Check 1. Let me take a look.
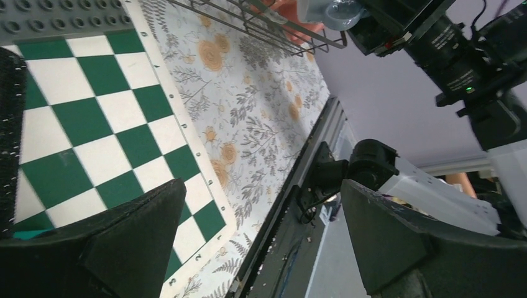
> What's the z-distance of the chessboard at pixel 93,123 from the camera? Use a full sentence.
The distance from the camera to the chessboard at pixel 93,123 is 9.2in.
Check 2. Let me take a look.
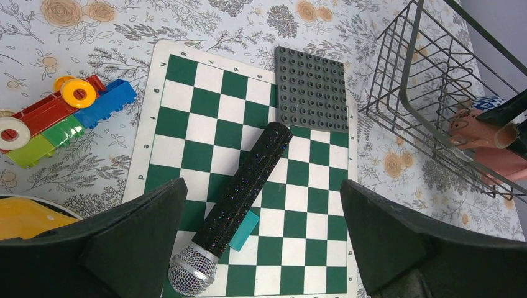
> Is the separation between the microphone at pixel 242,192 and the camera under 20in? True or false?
true
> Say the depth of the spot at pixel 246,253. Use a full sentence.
The depth at the spot at pixel 246,253 is 13.5in.
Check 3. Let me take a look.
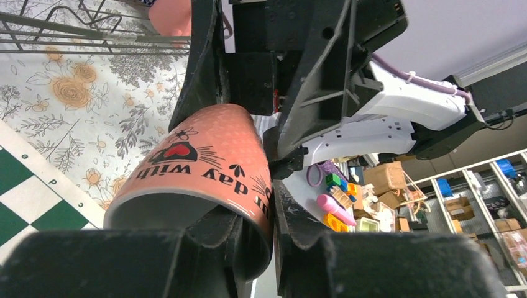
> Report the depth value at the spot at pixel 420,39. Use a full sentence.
From the viewpoint of this photo, the spot at pixel 420,39 is 24.8in away.
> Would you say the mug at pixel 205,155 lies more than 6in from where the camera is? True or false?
false
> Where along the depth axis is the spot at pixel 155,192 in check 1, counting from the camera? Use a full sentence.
The distance from the camera to the spot at pixel 155,192 in check 1 is 4.6in.
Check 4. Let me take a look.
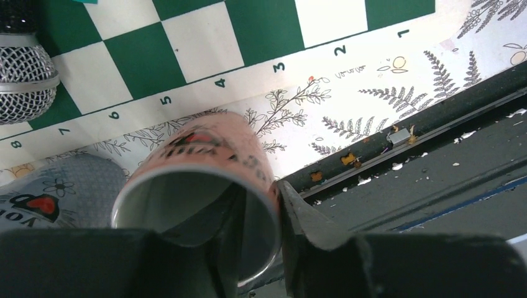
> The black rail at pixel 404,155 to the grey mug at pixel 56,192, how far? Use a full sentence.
Measured in 3D, the distance from the black rail at pixel 404,155 to the grey mug at pixel 56,192 is 8.6in.
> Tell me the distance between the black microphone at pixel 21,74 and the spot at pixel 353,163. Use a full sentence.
The actual distance between the black microphone at pixel 21,74 and the spot at pixel 353,163 is close to 8.1in.
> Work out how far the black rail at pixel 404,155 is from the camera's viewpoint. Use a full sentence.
The distance from the camera to the black rail at pixel 404,155 is 7.8in.
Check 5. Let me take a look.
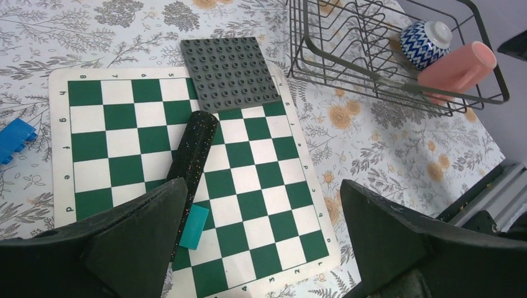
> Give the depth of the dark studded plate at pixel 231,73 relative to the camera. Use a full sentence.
The dark studded plate at pixel 231,73 is at a depth of 16.3in.
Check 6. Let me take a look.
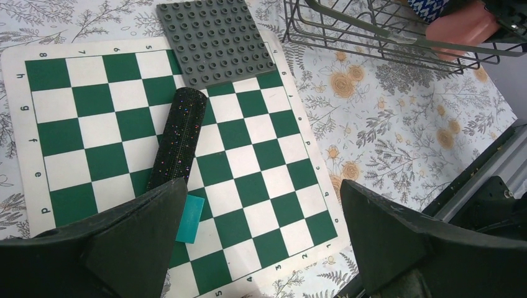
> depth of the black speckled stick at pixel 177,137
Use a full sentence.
From where the picture was taken, the black speckled stick at pixel 177,137 is about 11.2in away.
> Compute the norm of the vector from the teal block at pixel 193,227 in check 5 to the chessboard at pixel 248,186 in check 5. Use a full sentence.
A string stretched from the teal block at pixel 193,227 in check 5 to the chessboard at pixel 248,186 in check 5 would measure 3.6in.
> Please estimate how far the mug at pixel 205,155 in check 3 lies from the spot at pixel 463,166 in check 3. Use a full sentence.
From the mug at pixel 205,155 in check 3 to the spot at pixel 463,166 in check 3 it is 170.6in.
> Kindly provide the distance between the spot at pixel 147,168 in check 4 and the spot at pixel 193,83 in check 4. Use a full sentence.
As the crow flies, the spot at pixel 147,168 in check 4 to the spot at pixel 193,83 in check 4 is 3.2in.
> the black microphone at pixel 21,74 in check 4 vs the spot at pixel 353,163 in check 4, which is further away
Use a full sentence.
Of the pair the black microphone at pixel 21,74 in check 4 and the spot at pixel 353,163 in check 4, the one farther out is the spot at pixel 353,163 in check 4.
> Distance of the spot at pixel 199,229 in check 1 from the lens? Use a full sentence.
The distance from the camera to the spot at pixel 199,229 in check 1 comes out to 11.9in.
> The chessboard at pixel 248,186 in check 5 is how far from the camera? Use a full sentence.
The distance between the lens and the chessboard at pixel 248,186 in check 5 is 14.7in.
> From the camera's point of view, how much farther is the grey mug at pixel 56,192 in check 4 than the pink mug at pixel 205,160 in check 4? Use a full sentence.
The depth offset of the grey mug at pixel 56,192 in check 4 relative to the pink mug at pixel 205,160 in check 4 is 1.5in.
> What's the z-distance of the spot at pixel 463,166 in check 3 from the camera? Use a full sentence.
The depth at the spot at pixel 463,166 in check 3 is 138.5in.
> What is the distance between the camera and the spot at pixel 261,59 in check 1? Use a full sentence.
The depth of the spot at pixel 261,59 in check 1 is 19.3in.
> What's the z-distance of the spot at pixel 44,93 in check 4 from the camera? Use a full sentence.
The estimated depth of the spot at pixel 44,93 in check 4 from the camera is 5.4in.
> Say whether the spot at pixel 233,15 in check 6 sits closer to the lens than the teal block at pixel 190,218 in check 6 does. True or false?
false
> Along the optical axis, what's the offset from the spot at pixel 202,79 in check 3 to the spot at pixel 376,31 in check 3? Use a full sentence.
Seen from the camera, the spot at pixel 376,31 in check 3 lies further off than the spot at pixel 202,79 in check 3 by about 2.3in.
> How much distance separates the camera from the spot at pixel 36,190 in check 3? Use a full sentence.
The distance from the camera to the spot at pixel 36,190 in check 3 comes out to 10.9in.
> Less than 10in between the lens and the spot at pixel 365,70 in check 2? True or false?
false
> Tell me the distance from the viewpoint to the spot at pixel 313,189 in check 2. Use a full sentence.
The depth of the spot at pixel 313,189 in check 2 is 15.8in.
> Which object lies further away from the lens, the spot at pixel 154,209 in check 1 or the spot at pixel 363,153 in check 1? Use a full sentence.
Between the spot at pixel 154,209 in check 1 and the spot at pixel 363,153 in check 1, the greater distance from the camera belongs to the spot at pixel 363,153 in check 1.
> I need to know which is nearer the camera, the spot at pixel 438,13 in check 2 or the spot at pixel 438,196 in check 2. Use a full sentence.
In the depth comparison of the spot at pixel 438,13 in check 2 and the spot at pixel 438,196 in check 2, the closer one is the spot at pixel 438,196 in check 2.
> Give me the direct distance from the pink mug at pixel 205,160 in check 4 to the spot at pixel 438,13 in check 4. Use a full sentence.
The distance from the pink mug at pixel 205,160 in check 4 to the spot at pixel 438,13 in check 4 is 6.1in.
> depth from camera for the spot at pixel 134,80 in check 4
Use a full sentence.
The z-distance from the camera to the spot at pixel 134,80 in check 4 is 6.4in.
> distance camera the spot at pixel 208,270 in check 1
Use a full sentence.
The spot at pixel 208,270 in check 1 lies at roughly 11.9in from the camera.
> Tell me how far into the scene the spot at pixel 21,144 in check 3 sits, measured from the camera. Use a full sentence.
The photo places the spot at pixel 21,144 in check 3 at a depth of 11.1in.
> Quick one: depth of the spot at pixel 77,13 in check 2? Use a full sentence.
By my estimate, the spot at pixel 77,13 in check 2 is 12.4in from the camera.
